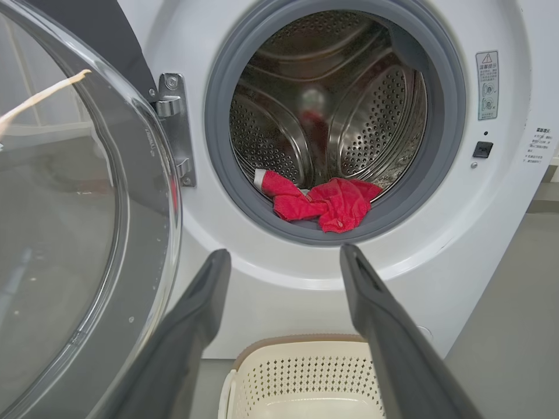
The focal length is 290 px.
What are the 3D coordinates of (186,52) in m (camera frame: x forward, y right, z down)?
(0.296, -0.097, -0.164)

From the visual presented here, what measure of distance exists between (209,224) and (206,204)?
0.103 feet

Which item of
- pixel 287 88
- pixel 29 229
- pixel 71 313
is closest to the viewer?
pixel 29 229

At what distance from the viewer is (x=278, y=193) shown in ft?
1.45

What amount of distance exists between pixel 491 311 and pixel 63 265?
2.779 feet

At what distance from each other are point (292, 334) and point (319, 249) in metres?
0.17

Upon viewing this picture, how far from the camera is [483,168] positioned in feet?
1.17

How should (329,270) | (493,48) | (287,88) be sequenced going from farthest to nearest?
(287,88) → (329,270) → (493,48)

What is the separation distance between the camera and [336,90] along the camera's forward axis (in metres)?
0.59

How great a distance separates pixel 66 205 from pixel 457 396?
0.25m

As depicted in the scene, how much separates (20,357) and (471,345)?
2.403ft

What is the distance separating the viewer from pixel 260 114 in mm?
614

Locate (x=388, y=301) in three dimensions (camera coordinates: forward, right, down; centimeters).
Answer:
(7.1, 2.7, 2.3)

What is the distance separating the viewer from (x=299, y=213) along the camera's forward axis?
428mm

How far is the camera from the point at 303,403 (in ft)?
1.57

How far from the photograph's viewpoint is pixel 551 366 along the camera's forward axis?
0.54m

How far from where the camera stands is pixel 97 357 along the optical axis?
0.26m

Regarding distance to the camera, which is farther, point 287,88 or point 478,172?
point 287,88

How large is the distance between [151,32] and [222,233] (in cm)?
25.0

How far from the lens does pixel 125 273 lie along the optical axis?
0.26 meters

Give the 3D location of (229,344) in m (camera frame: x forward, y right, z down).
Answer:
(0.511, -0.088, 0.240)

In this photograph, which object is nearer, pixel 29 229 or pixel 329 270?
pixel 29 229
